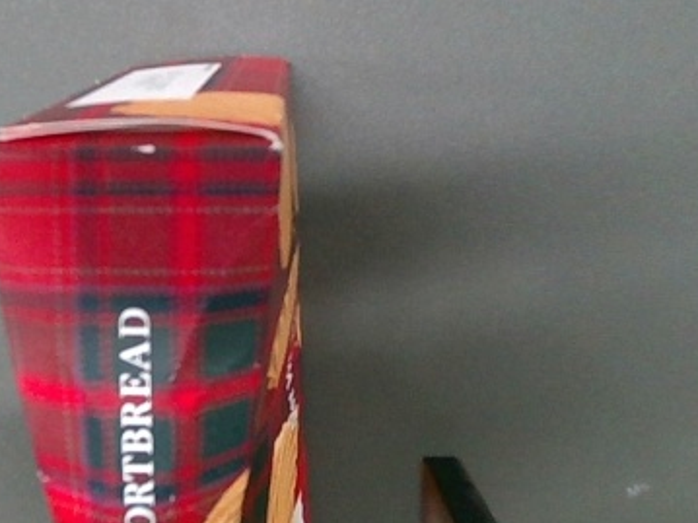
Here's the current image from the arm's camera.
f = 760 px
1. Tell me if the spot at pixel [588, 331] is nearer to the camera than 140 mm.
no
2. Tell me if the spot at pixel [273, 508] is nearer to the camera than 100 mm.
no
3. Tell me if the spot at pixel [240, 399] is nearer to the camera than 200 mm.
yes
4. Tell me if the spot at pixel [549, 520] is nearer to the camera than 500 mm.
yes
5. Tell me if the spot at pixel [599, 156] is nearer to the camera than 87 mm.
no
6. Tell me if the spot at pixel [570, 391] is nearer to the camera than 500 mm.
yes
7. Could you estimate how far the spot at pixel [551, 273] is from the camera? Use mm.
224 mm
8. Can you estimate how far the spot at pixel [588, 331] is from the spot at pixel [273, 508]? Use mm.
112 mm
